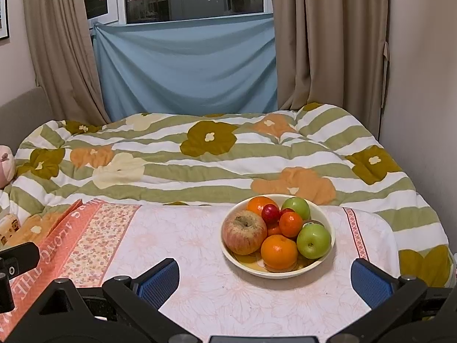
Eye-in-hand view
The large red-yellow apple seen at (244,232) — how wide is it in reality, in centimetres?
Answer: 7.4
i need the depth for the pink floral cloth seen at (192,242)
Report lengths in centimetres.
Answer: 49.2
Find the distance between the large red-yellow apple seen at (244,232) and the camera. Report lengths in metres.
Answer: 0.422
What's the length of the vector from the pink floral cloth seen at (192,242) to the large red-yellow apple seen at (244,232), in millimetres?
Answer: 126
